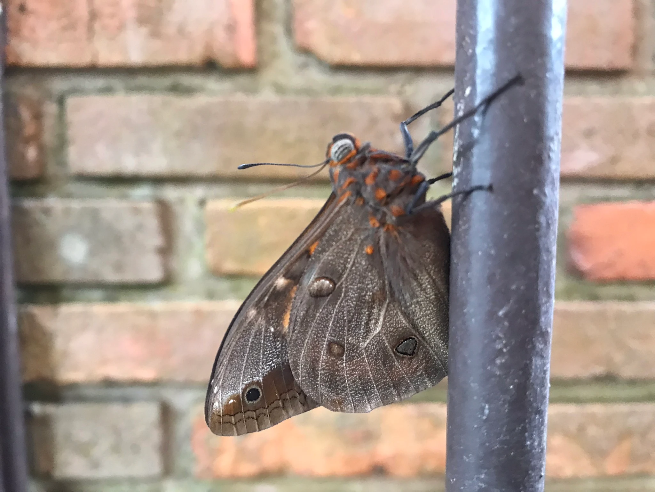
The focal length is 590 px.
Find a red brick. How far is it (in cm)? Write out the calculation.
Position in the image: (218, 132)
Edge pixels: (69, 140), (409, 111)
Size in pixels = sqrt((409 - 69)^2 + (140 - 111)^2) = 341 px
True size ≈ 21.5 cm
Depth = focal length * true size / size in pixels = 590 * 21.5 / 341 = 37.2 cm
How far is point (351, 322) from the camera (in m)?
0.28
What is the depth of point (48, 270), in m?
0.38
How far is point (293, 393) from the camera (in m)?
0.31
